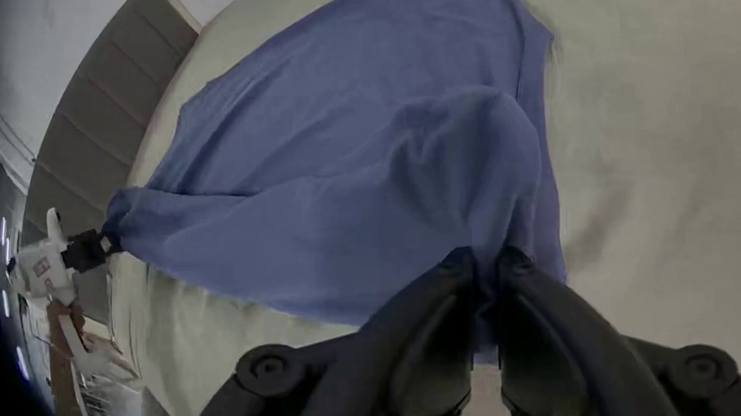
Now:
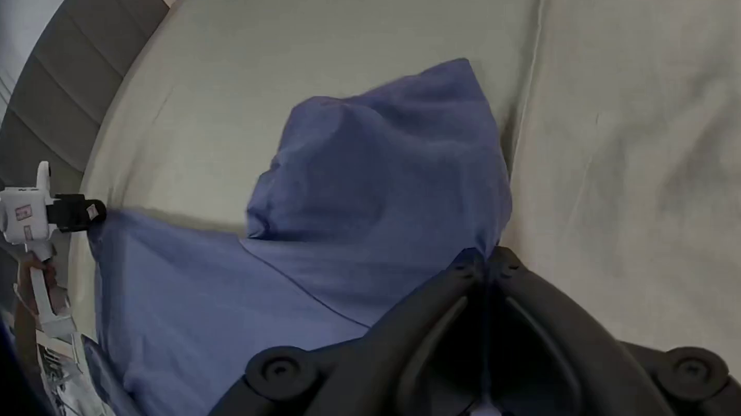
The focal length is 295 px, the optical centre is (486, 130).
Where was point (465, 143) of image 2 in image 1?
out of view
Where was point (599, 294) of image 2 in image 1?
[495, 23]
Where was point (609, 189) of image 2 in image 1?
out of view
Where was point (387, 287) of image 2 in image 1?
[387, 45]
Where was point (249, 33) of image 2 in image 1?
[293, 4]
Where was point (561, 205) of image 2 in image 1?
out of view
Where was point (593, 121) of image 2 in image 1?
out of view
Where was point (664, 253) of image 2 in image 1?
[533, 3]
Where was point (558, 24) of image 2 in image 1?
out of view
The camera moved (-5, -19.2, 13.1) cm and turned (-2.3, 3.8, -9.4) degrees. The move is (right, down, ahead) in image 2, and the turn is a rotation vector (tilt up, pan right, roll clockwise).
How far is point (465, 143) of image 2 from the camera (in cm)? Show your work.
Same point in image 1: out of view, so can't triangulate
Depth ≈ 16.8 cm
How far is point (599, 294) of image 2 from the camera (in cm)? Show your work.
Same point in image 1: (495, 23)
Lens distortion: too large to triangulate
Depth ≈ 12.8 cm
